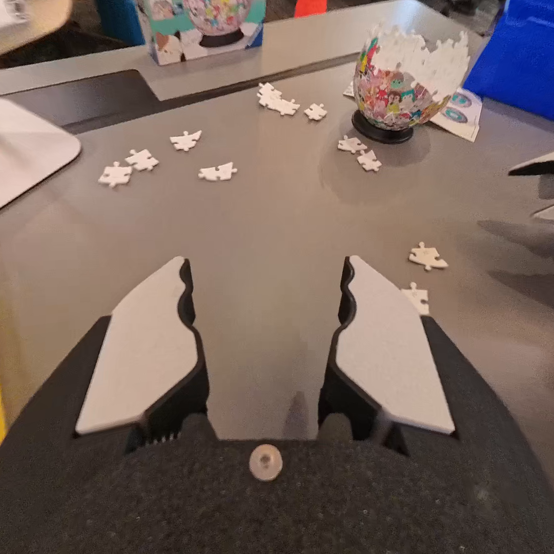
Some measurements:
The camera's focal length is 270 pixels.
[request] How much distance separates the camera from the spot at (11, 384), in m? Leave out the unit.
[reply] 0.197
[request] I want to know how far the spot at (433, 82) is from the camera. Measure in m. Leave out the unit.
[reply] 0.313
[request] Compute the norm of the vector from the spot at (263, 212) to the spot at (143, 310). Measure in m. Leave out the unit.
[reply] 0.229
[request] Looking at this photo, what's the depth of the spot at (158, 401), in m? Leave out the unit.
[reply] 0.062
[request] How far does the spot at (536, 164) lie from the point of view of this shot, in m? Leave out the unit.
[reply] 0.274
